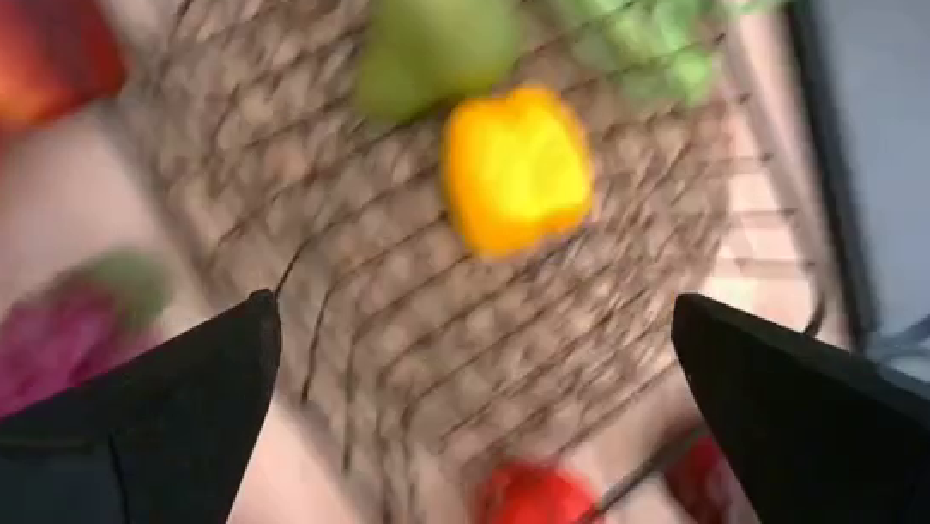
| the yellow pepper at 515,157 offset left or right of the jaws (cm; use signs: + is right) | 2.7 |
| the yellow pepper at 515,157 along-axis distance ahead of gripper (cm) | 15.5 |
